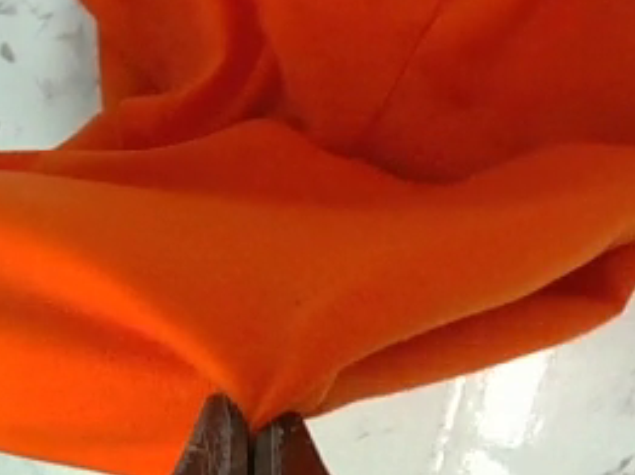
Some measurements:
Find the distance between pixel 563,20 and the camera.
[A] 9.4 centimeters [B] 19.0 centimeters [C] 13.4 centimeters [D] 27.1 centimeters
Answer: [D] 27.1 centimeters
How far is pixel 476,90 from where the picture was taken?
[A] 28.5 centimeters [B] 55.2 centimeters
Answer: [A] 28.5 centimeters
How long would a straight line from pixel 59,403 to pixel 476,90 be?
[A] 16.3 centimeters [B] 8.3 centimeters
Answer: [A] 16.3 centimeters
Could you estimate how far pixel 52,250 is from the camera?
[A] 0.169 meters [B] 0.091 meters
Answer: [A] 0.169 meters
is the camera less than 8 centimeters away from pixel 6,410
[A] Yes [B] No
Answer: [B] No
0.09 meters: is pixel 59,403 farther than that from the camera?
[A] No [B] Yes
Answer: [B] Yes
